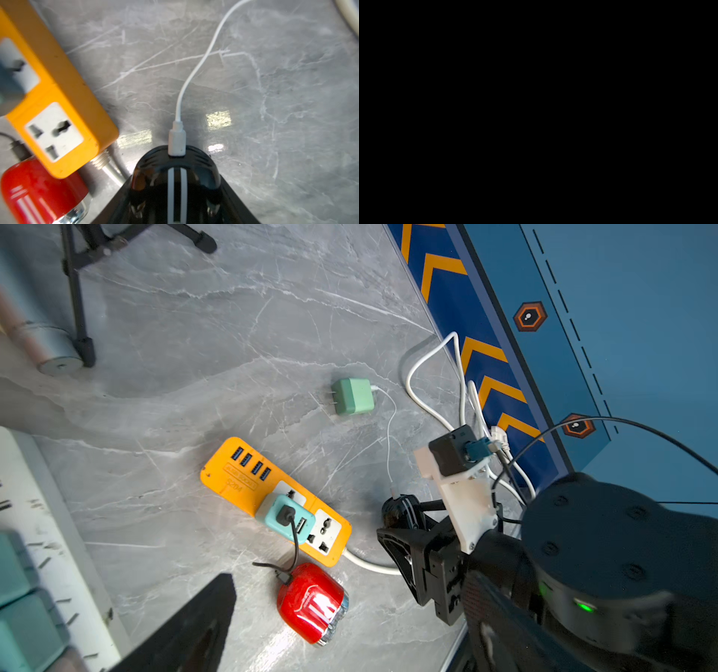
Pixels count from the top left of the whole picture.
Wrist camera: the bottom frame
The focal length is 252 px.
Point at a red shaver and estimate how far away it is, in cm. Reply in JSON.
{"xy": [310, 602], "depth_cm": 24.7}
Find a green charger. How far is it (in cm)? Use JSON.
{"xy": [353, 396], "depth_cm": 31.7}
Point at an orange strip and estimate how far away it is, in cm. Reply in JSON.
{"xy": [240, 472], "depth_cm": 23.5}
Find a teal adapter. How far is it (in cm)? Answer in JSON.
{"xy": [285, 521], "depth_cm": 18.8}
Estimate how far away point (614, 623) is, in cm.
10.7
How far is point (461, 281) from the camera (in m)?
0.462
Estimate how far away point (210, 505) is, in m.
0.246
